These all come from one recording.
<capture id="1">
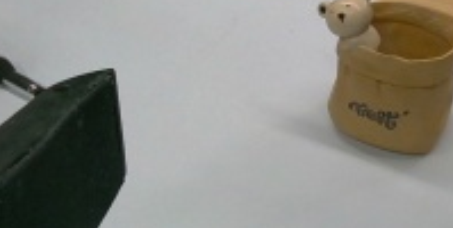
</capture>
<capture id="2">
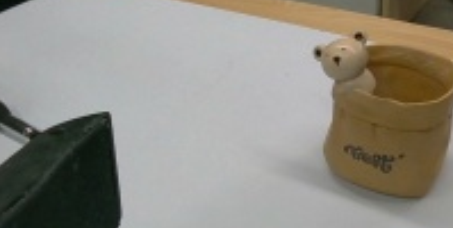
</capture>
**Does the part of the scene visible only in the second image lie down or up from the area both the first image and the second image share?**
up

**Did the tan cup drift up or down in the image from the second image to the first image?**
up

